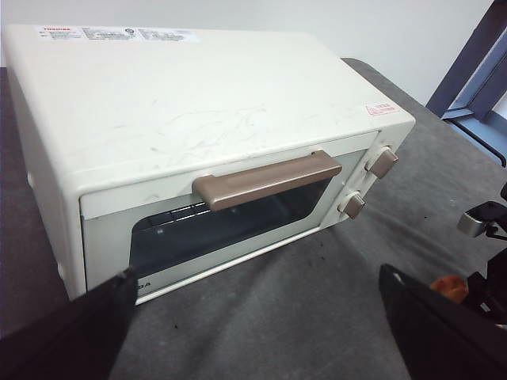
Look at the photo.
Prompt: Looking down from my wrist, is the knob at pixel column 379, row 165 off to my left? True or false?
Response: False.

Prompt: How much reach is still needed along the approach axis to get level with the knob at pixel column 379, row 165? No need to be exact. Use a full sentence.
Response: The axial distance from the jaws to the knob at pixel column 379, row 165 is 29 centimeters.

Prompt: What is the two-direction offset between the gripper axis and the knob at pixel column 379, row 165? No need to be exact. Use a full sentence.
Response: In the gripper's own frame, pointing the fingers straight at the knob at pixel column 379, row 165 calls for a shift of 14 centimeters right and 5 centimeters down.

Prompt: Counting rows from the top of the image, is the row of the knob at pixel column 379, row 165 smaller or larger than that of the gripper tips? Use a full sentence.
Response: The row number is smaller for the knob at pixel column 379, row 165.

